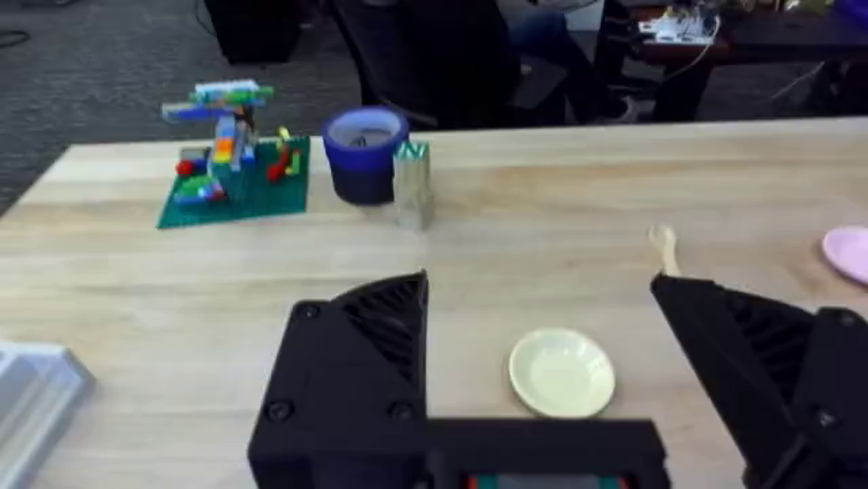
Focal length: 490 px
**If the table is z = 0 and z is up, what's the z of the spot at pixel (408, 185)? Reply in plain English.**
It's 61 mm up.

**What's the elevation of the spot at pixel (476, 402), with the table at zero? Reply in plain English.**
Its height is 0 mm.

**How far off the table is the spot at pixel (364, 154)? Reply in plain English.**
Its height is 68 mm.

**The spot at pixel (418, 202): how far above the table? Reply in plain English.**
It's 41 mm up.

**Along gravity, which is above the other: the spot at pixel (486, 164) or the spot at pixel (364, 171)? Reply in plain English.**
It's the spot at pixel (364, 171).

